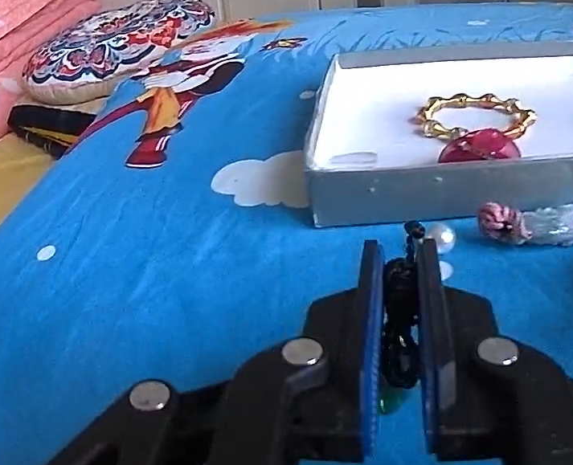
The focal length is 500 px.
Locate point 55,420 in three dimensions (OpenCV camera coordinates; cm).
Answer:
(-9.6, 7.9, 17.6)

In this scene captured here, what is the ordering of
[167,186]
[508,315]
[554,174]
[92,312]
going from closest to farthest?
[508,315] < [554,174] < [92,312] < [167,186]

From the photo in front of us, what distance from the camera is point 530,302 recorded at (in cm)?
18.0

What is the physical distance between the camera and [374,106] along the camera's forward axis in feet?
1.074

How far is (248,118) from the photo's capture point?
364 mm

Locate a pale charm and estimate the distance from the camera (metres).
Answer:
(532, 226), 0.199 metres

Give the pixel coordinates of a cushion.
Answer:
(122, 41)

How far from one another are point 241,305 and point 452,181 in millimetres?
109

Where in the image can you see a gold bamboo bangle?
(489, 101)

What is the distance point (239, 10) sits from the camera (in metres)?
1.010

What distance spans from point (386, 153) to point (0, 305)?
0.239 meters

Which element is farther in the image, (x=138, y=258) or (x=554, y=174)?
(x=138, y=258)

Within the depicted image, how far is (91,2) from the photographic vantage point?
3.670 feet

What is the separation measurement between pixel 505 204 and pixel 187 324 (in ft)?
0.511

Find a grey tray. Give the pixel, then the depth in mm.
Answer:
[548,177], 205 mm

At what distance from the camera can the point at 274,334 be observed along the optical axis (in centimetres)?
19.8

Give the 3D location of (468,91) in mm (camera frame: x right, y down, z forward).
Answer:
(128, -99, 322)

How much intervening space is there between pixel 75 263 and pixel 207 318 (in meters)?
0.096

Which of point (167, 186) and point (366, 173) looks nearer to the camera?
point (366, 173)

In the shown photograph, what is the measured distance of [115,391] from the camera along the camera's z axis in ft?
0.610

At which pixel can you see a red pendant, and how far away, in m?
(480, 145), 0.233 m

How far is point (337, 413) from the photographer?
0.227 ft
